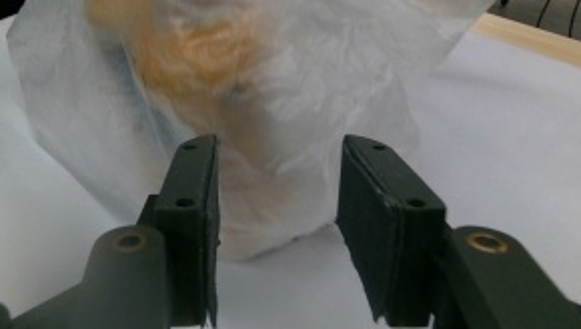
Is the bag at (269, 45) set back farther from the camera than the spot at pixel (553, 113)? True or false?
False.
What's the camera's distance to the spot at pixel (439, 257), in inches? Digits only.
3.0
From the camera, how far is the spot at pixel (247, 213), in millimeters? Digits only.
193
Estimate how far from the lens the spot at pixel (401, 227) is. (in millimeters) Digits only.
75
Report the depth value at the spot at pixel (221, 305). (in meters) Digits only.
0.226
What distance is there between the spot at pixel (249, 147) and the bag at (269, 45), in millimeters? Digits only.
39
